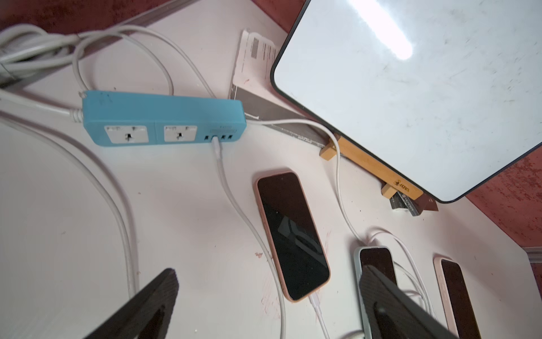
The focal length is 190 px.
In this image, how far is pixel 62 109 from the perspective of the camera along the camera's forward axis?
192mm

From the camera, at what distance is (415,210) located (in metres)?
0.369

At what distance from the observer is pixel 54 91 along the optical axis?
0.654 feet

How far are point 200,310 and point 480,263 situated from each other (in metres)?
0.638

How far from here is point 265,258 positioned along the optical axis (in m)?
0.237

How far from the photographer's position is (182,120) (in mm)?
204

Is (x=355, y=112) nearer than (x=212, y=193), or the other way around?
(x=212, y=193)

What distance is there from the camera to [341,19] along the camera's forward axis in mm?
232

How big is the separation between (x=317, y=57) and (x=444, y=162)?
0.280 metres

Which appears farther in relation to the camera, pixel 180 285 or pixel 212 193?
pixel 212 193

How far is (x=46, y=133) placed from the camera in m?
0.184

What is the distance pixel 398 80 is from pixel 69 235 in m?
0.405

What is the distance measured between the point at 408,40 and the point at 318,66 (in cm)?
11.2

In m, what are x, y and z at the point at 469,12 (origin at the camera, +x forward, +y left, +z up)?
(0.221, -0.233, 0.170)

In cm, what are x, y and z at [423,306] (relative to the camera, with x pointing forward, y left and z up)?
(32.5, -26.5, -22.1)

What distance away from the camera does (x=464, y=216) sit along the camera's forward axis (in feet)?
1.641

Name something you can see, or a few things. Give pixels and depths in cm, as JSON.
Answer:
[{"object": "blue power strip", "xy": [164, 122], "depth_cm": 19.6}, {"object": "orange-cased phone", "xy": [292, 235], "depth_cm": 25.5}, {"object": "white plug", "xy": [315, 301], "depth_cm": 23.9}]
